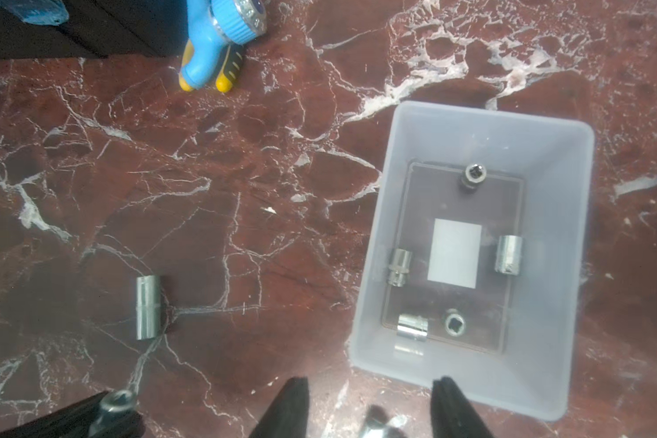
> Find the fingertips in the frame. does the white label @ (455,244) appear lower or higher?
Higher.
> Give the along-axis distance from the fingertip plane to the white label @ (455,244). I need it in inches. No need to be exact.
5 in.
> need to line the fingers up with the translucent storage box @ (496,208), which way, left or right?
Right.
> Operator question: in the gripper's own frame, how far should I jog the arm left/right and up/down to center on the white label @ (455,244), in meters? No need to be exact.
Right by 0.07 m; down by 0.03 m.
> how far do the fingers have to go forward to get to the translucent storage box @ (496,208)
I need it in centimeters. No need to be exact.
15 cm.
